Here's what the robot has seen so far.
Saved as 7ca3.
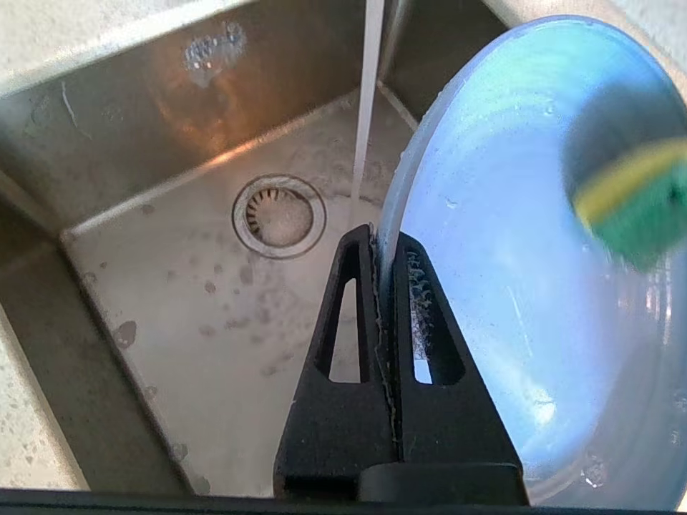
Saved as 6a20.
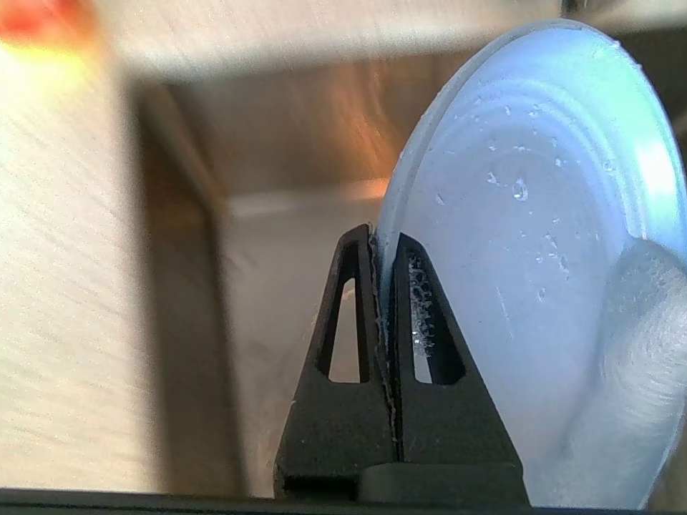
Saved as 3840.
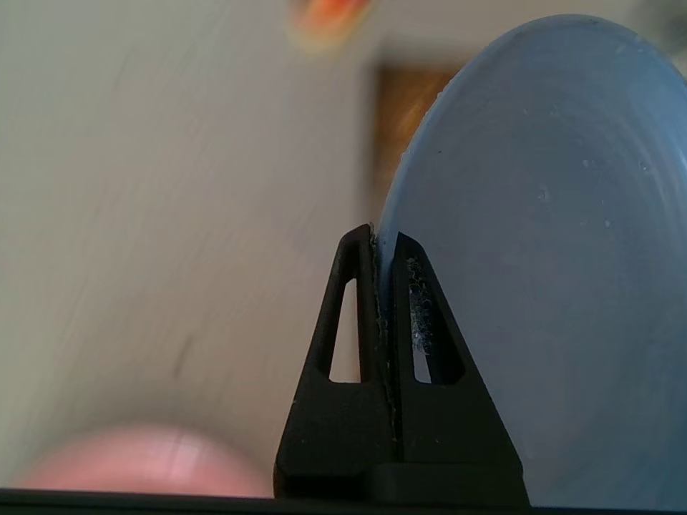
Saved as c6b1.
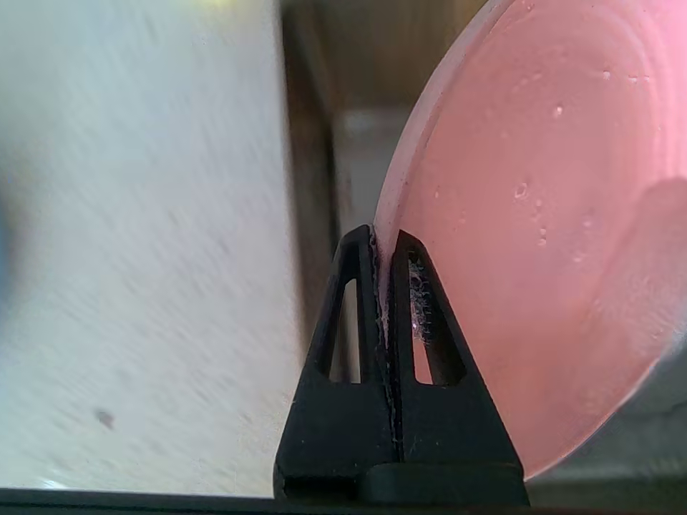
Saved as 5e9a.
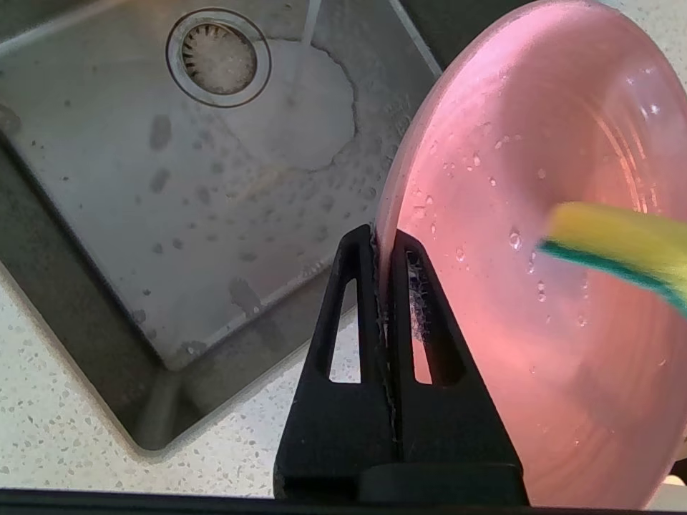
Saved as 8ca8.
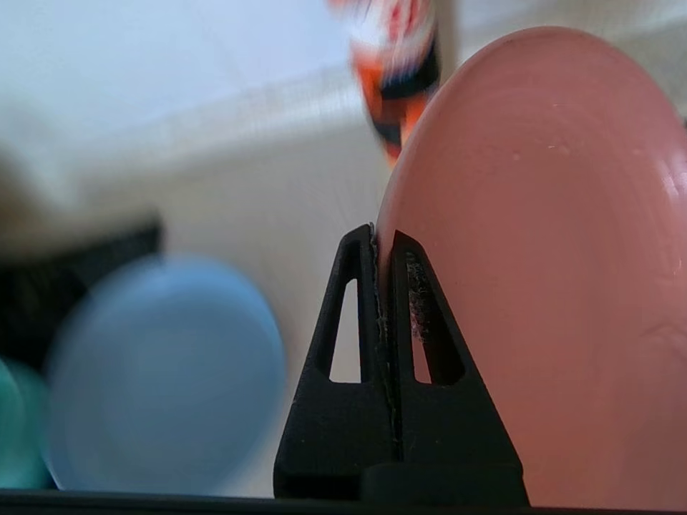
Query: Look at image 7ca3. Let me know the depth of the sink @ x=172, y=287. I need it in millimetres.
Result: 510
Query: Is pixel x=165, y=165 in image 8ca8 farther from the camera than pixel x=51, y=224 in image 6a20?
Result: yes
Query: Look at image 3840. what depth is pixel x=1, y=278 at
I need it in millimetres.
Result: 291
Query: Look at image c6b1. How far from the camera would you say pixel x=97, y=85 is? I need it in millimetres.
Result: 263
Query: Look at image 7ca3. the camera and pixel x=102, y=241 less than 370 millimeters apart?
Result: no
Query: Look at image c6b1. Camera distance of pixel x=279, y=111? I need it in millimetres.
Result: 259
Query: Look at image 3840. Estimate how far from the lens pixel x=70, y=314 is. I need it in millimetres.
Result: 294
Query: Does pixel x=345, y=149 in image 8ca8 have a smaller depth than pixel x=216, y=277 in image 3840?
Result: no
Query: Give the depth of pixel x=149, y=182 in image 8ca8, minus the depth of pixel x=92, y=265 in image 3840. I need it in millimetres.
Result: 207
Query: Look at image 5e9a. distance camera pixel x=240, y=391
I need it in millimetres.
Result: 306
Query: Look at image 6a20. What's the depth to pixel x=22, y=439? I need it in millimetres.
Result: 203
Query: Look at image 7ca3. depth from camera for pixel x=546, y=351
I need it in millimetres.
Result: 218
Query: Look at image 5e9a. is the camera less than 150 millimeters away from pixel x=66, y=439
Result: no
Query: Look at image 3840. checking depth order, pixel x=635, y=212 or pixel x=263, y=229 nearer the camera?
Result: pixel x=635, y=212
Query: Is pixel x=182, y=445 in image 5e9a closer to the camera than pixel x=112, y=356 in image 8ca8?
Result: yes
